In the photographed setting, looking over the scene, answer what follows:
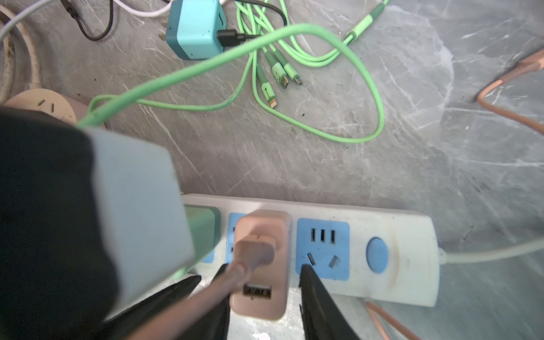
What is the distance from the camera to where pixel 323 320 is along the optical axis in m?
0.06

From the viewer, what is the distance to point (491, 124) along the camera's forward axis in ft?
0.49

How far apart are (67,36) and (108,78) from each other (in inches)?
3.10

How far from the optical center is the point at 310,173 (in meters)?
0.16

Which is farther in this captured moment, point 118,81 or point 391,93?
point 118,81

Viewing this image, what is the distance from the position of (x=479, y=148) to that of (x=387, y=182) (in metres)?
0.07

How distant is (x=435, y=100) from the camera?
158 millimetres

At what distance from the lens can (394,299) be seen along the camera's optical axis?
0.385 feet

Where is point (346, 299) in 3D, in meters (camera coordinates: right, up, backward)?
(0.062, -0.096, -0.145)

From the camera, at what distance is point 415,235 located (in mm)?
119

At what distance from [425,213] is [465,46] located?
0.449ft

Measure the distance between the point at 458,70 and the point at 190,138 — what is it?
23.7cm

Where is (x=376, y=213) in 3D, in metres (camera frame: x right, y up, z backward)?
(0.073, -0.030, -0.125)

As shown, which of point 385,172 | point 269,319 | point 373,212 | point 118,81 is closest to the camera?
point 269,319

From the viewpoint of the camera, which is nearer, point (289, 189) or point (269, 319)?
point (269, 319)

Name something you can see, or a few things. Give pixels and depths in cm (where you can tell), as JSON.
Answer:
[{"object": "pink cable", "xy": [255, 250]}, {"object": "power strip", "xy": [408, 250], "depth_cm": 11.8}, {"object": "pink charger", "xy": [281, 265], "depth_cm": 8.2}]

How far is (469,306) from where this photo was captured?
135mm

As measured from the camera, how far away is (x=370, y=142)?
0.16 m
